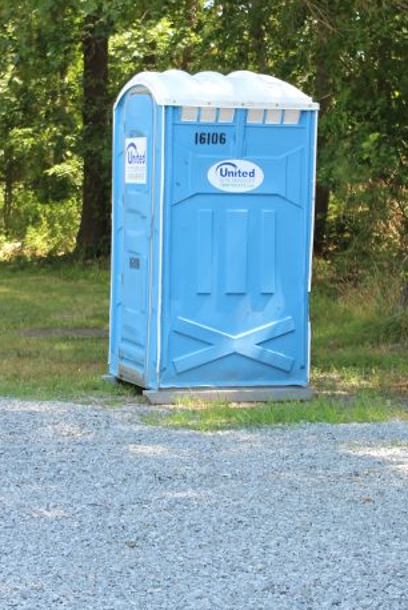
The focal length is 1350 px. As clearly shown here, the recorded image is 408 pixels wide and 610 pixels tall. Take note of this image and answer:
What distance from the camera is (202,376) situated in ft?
33.7

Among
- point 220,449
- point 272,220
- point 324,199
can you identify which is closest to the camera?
point 220,449

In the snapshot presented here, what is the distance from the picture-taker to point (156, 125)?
32.6 feet

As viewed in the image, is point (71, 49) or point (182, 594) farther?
point (71, 49)

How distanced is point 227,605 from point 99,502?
1770 millimetres

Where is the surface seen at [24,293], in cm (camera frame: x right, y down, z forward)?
(-252, -16, 1893)

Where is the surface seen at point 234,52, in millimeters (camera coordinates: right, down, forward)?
(397, -3348, 17868)

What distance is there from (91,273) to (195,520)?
1560 centimetres

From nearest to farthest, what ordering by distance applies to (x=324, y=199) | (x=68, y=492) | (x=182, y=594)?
(x=182, y=594) → (x=68, y=492) → (x=324, y=199)

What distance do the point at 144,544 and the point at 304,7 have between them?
11.2m

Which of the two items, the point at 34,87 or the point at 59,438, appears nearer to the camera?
the point at 59,438

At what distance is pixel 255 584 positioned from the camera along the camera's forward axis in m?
5.53

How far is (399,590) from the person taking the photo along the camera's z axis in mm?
5461

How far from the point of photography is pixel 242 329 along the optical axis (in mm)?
10343

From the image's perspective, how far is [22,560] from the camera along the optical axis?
19.0ft

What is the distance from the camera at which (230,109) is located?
10060 millimetres

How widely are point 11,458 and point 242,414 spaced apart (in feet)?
7.13

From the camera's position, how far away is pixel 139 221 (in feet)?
33.9

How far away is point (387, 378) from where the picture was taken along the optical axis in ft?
37.7

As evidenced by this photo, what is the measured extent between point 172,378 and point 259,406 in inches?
27.9

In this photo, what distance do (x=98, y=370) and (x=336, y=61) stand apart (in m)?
6.19

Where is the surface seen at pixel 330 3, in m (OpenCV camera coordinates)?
(1.48, -3.55, 15.88)

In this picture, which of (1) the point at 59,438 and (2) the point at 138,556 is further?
(1) the point at 59,438
